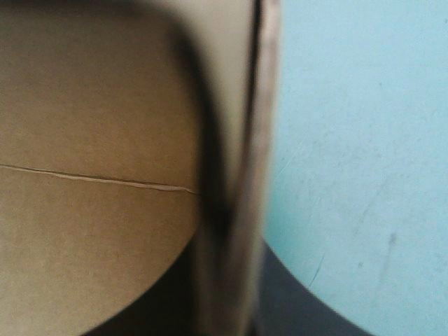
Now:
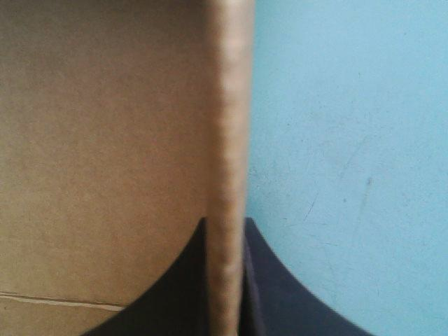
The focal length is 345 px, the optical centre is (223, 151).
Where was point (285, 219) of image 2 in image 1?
hidden
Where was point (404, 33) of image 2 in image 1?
[444, 19]
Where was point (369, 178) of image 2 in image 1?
[393, 234]
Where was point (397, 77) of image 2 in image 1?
[434, 86]
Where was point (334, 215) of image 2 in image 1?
[347, 285]
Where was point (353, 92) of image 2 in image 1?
[371, 111]
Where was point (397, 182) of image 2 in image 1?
[430, 239]
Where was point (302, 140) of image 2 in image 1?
[303, 181]
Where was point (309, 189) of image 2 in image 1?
[314, 249]
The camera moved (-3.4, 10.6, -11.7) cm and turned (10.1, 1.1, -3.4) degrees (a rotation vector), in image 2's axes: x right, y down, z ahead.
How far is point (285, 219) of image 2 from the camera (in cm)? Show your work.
Match in image 1: hidden, so can't triangulate
Estimated depth ≈ 41.2 cm
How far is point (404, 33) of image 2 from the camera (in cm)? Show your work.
Match in image 1: (444, 19)
Lens distortion: small
Corrected for the turn = (444, 19) rotated by (-10.1, -1.1, 3.4) degrees = (430, 98)
Parallax in y = 98 - 33 = 65 px
Pixels from centre = 98 - 151 = -53 px
Depth = (focal length · move down - pixels from centre · move ahead) / parallax = (345 · 10.6 - (-53) · (-11.7)) / 65 = (3657 - 620.1) / 65 = 3036.9 / 65 = 46.7 cm
